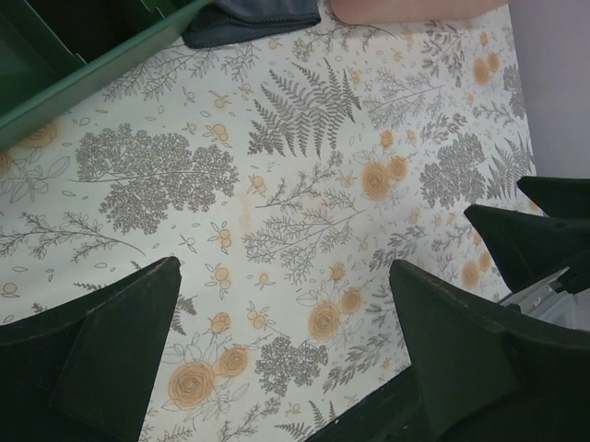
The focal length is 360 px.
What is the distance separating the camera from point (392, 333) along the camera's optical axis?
43.7cm

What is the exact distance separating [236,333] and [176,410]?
80mm

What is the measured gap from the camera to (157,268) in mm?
129

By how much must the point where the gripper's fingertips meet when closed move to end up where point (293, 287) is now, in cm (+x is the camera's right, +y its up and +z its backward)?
(0.7, -4.6, -21.9)

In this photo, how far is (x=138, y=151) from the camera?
0.968ft

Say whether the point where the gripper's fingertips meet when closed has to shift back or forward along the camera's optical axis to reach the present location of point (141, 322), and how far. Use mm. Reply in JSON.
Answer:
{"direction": "back", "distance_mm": 37}

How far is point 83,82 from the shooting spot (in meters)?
0.219

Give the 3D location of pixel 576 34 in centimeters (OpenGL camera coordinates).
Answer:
(44.4, 29.2, -55.0)

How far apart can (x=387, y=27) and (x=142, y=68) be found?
305mm

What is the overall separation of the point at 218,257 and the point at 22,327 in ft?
0.824

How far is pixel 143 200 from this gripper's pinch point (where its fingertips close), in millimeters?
192

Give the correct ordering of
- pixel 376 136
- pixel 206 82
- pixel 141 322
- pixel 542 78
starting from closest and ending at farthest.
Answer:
pixel 141 322
pixel 206 82
pixel 376 136
pixel 542 78

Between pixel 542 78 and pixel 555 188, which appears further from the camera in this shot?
pixel 542 78

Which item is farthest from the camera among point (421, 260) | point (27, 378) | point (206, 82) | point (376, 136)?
point (421, 260)

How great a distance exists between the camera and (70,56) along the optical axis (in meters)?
0.215

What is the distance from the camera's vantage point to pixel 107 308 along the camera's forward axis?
0.092 m

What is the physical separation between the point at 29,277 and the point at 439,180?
1.515 feet

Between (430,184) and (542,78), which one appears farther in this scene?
(542,78)

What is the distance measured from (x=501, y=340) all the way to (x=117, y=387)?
0.313 feet

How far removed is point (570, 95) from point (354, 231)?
47.0cm

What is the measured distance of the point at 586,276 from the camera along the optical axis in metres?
0.263

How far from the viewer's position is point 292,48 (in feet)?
1.218

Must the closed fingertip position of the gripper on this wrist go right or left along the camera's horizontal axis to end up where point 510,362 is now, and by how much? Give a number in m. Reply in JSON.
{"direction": "right", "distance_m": 0.045}

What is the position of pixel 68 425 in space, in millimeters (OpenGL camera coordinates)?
(-47, -43, -77)

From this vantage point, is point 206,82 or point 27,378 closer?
point 27,378

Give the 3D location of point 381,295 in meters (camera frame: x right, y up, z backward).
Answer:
(0.111, -0.084, -0.428)

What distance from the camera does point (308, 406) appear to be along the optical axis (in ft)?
1.229
